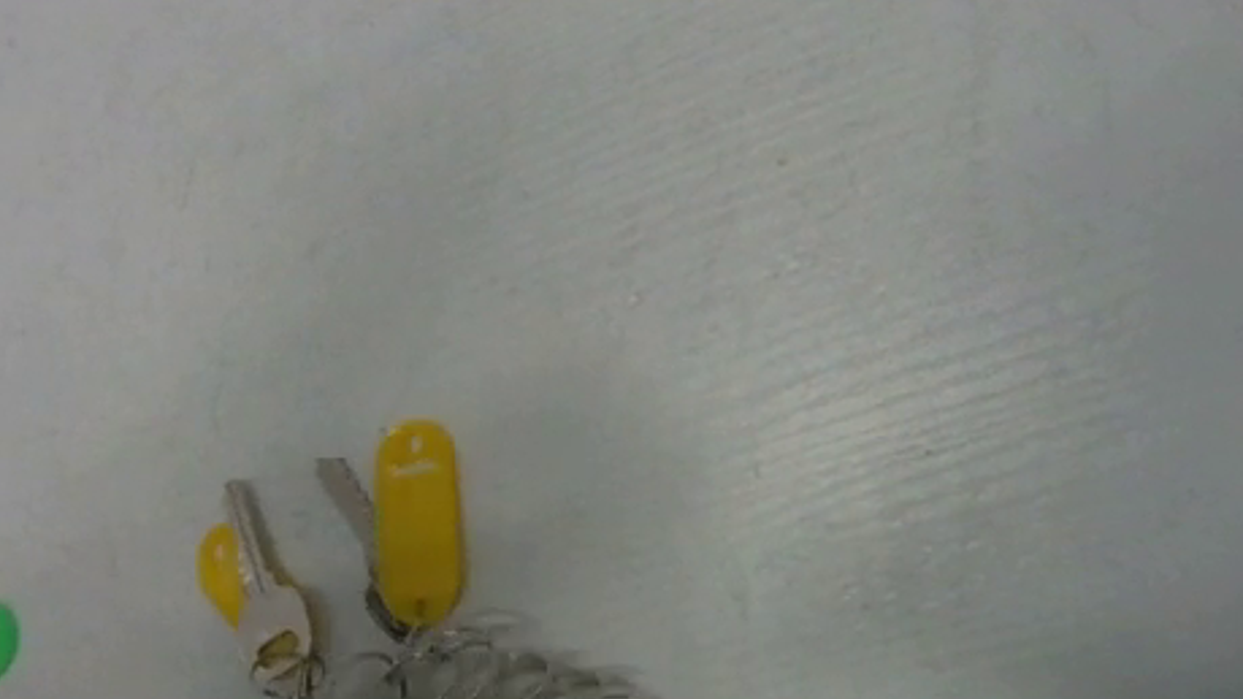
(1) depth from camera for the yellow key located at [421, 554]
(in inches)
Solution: About 9.6 in
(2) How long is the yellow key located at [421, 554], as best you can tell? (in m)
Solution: About 0.046 m
